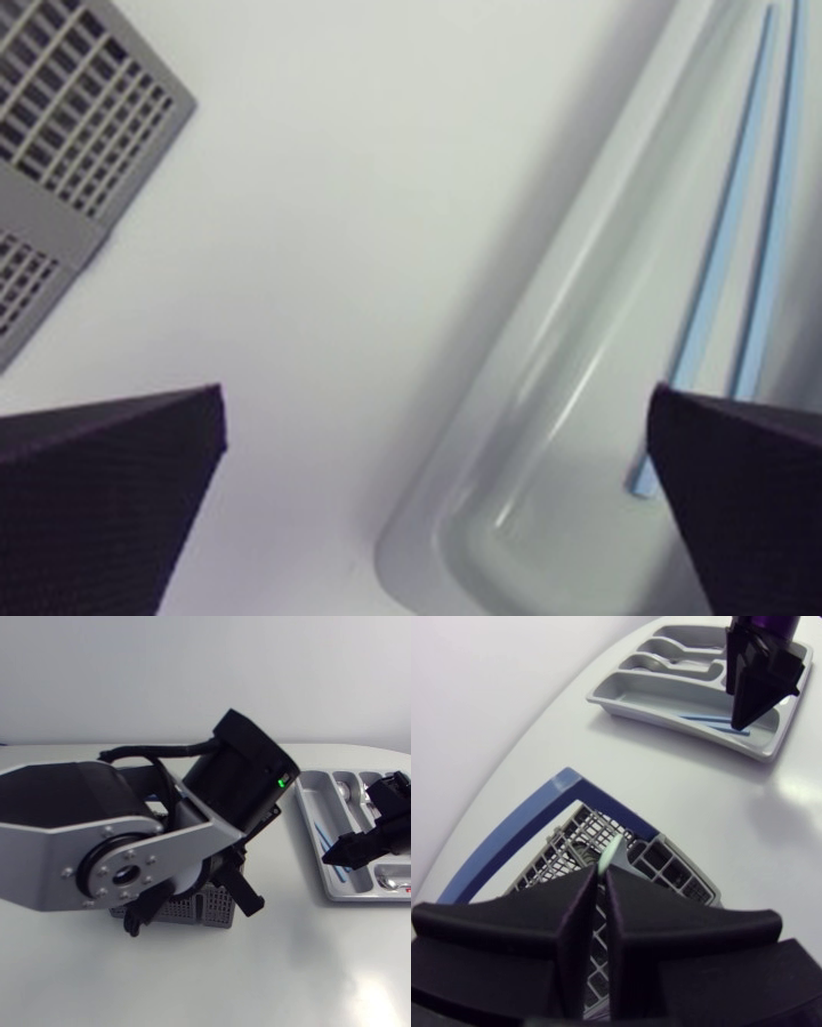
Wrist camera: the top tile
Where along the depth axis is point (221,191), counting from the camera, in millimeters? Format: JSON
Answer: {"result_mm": 246}
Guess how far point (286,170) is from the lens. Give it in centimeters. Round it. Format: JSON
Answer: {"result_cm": 24}
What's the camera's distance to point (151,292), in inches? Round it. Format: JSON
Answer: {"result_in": 10}
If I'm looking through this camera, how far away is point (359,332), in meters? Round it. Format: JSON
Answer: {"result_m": 0.22}
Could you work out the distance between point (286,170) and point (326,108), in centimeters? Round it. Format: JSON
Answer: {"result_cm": 3}
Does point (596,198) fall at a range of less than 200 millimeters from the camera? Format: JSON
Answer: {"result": true}
